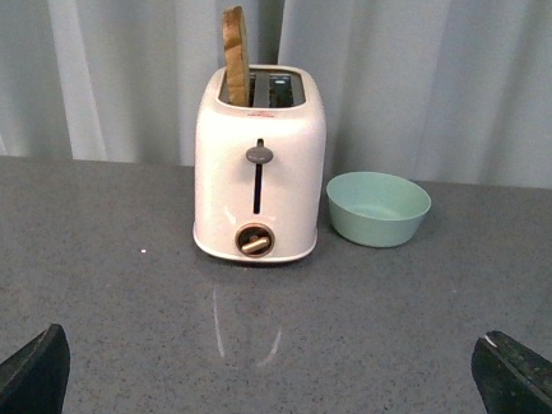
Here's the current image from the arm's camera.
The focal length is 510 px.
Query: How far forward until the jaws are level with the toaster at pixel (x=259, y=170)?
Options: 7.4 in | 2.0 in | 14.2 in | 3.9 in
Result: 14.2 in
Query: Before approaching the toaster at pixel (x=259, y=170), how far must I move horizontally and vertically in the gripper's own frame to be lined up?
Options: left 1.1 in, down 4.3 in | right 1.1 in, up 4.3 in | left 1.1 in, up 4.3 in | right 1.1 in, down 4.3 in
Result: right 1.1 in, down 4.3 in
